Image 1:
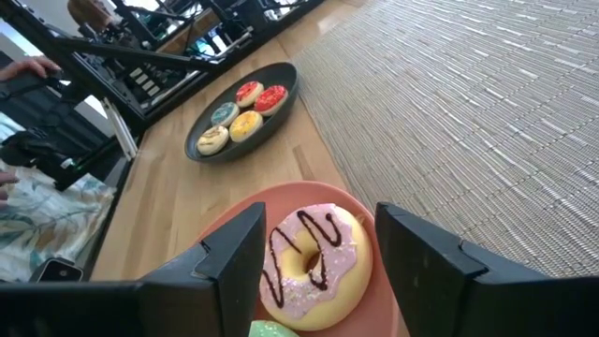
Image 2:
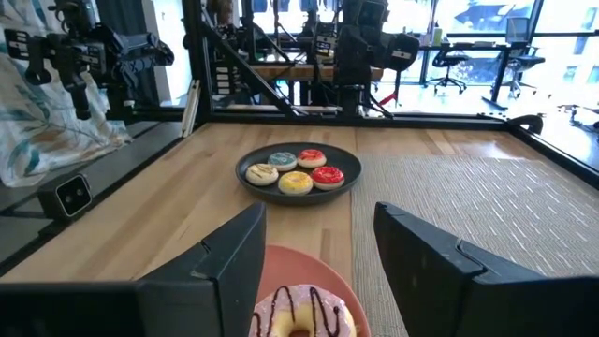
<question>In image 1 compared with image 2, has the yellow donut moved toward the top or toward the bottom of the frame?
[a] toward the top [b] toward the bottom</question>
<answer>a</answer>
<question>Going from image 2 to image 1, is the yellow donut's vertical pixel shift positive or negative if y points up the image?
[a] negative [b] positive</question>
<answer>b</answer>
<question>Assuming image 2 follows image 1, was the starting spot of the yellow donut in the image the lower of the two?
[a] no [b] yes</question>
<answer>a</answer>
